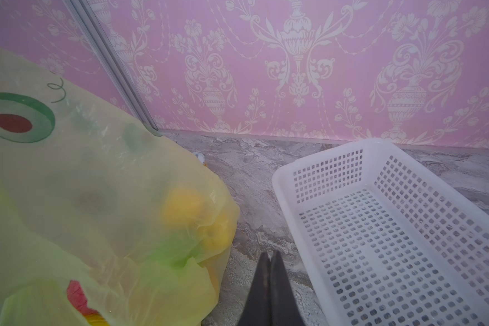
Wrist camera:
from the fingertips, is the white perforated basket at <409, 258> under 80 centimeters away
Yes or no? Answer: yes
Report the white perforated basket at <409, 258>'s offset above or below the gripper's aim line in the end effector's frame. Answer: down by 21.0 centimeters
